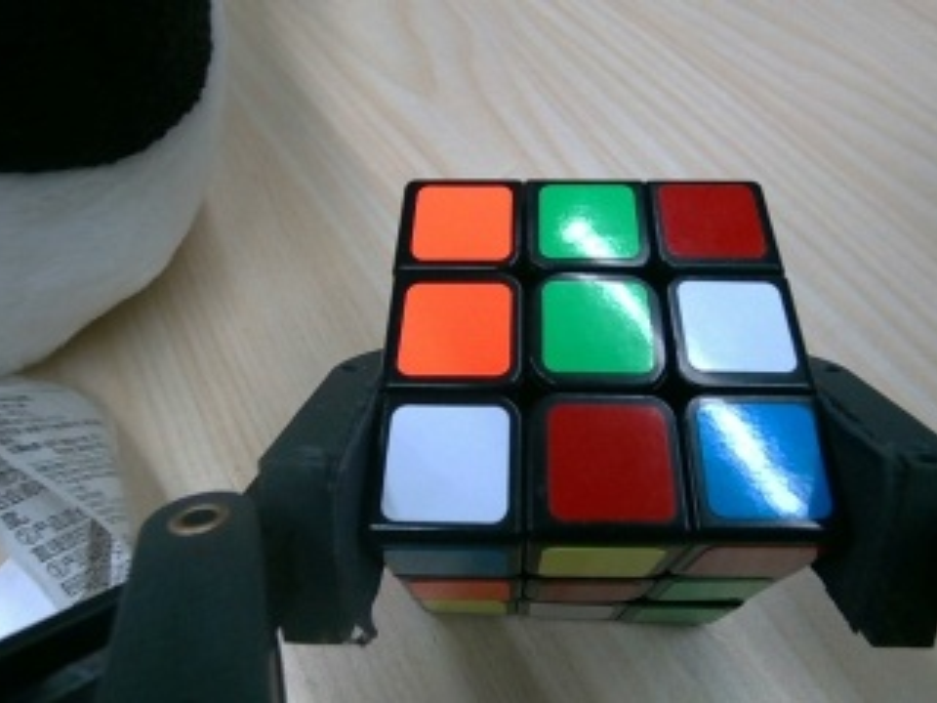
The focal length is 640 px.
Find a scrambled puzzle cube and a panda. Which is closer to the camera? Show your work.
Scrambled puzzle cube: pixel (601, 484), depth ≈ 6.6 cm
Panda: pixel (4, 200), depth ≈ 10.3 cm
Comparison: 6.6 < 10.3
Closer to the camera: scrambled puzzle cube
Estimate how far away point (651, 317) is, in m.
0.076
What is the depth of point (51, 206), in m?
0.110
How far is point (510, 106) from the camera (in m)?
0.195
